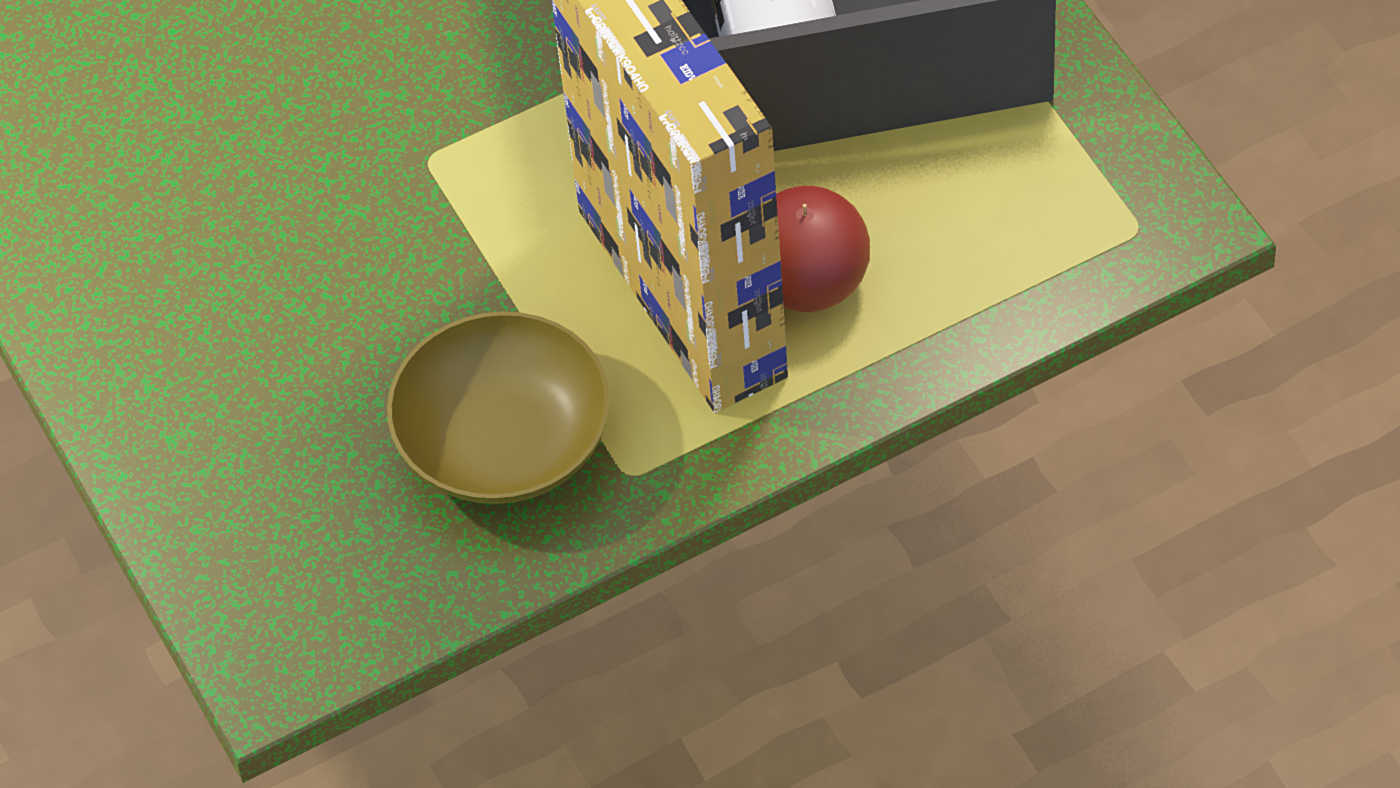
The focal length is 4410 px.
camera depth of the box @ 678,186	2.69 m.
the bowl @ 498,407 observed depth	2.87 m.
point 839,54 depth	2.91 m.
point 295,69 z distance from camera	3.04 m.
